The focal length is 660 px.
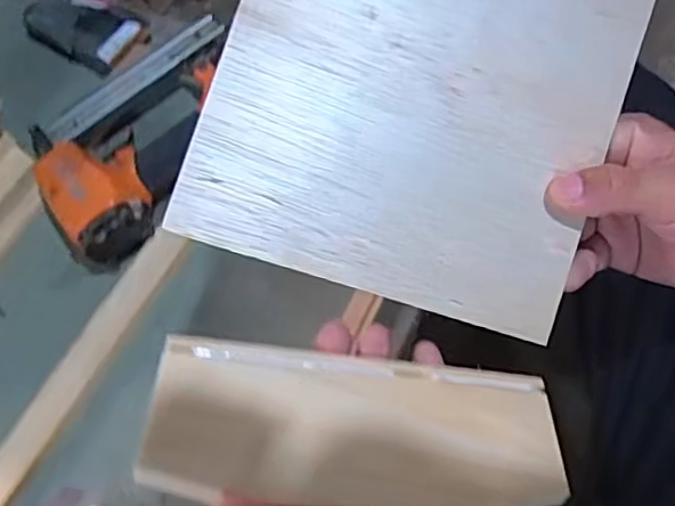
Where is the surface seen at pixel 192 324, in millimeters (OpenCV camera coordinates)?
(-114, 55, 575)

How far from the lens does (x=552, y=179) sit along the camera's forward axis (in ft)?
1.04

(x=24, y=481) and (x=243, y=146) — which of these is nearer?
(x=243, y=146)

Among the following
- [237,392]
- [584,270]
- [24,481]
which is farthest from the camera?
[24,481]

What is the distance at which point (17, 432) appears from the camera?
575 mm

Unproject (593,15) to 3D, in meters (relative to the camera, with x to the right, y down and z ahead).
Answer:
(0.129, -0.120, 0.309)

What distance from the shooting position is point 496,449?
0.30 meters

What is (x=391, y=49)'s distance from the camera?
1.003 ft

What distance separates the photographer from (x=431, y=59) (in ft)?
1.01

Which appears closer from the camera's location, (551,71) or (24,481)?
(551,71)

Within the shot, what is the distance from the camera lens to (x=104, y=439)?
22.08 inches

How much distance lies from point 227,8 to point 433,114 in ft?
4.27

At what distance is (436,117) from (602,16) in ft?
0.33

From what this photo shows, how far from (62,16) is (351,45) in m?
0.58

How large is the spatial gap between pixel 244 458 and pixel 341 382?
2.15 inches

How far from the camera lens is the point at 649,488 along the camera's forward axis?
1.368ft

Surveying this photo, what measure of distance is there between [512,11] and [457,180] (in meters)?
0.09

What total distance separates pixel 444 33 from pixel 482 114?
43 millimetres

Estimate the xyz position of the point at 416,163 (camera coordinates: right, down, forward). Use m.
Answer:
(0.039, -0.043, 0.314)

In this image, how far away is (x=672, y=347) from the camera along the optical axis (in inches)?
16.91

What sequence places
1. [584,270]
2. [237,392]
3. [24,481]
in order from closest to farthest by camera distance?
[237,392]
[584,270]
[24,481]

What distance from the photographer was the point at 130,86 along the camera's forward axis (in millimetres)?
649

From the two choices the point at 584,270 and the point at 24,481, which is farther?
the point at 24,481
